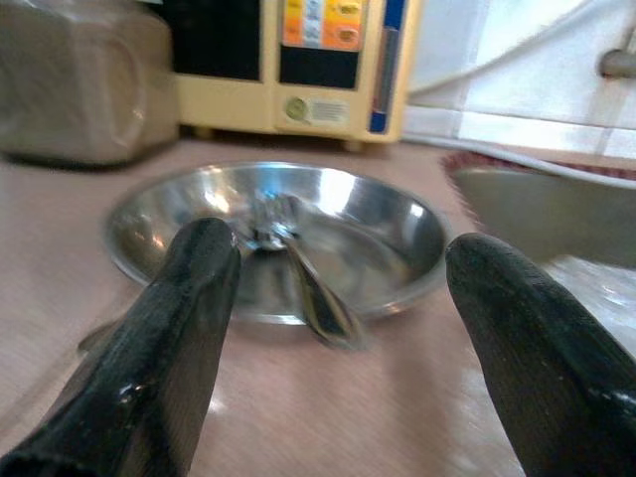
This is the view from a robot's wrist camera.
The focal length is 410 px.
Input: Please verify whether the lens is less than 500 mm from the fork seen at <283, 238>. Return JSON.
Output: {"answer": true}
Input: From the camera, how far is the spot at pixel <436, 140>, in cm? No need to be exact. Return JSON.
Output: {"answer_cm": 46}
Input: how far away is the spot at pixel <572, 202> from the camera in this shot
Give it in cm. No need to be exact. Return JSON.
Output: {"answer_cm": 46}
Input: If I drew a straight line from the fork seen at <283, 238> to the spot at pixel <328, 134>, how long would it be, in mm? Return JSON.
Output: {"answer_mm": 183}
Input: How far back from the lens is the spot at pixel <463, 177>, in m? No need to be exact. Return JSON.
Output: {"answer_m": 0.45}
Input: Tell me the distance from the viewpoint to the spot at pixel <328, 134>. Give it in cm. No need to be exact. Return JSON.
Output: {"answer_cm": 38}
